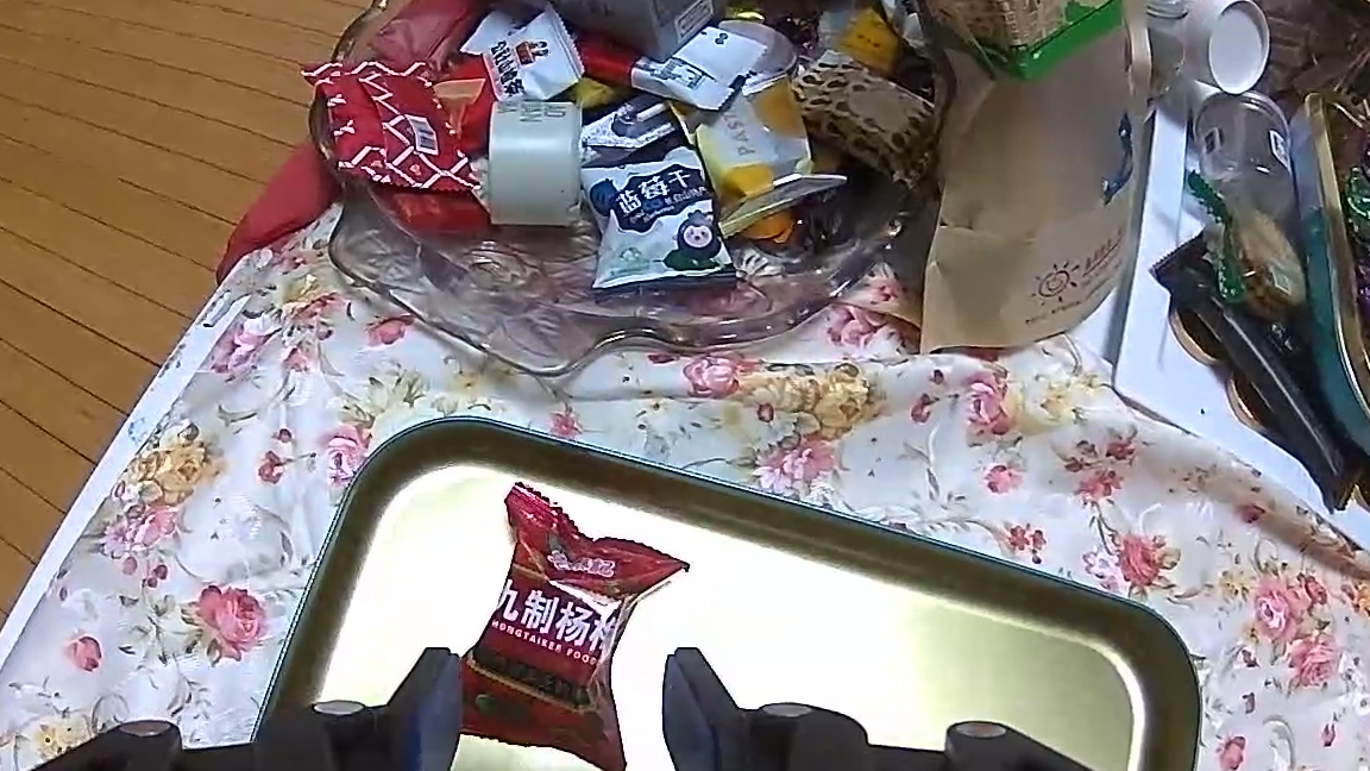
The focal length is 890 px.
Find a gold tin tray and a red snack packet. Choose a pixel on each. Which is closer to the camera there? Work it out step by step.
Gold tin tray: pixel (909, 633), depth ≈ 28.4 cm
Red snack packet: pixel (539, 660), depth ≈ 25.5 cm
Comparison: 25.5 < 28.4
Answer: red snack packet
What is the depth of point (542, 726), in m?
0.261
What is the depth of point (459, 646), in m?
0.282
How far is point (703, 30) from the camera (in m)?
0.326
